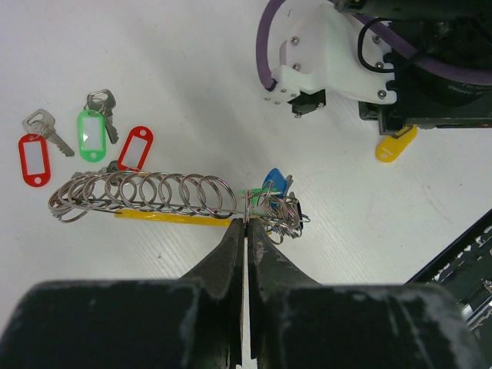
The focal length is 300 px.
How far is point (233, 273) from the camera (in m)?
0.081
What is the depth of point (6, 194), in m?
0.269
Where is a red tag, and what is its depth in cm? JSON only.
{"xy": [33, 159], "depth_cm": 27.3}
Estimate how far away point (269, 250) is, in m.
0.100
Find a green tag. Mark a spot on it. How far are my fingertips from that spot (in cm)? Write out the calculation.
Where the fingertips would meet: at (246, 222), depth: about 14.9 cm
Green tag: at (91, 134), depth: about 28.0 cm
Ahead = object depth - fingertip depth = 28.0 - 14.9 = 13.1 cm
Right of the fingertips: about -14.7 cm
Down from the fingertips: about -6.5 cm
Straight-line distance = sqrt(ahead^2 + right^2 + down^2) = sqrt(13.1^2 + (-14.7)^2 + (-6.5)^2) = 20.7 cm
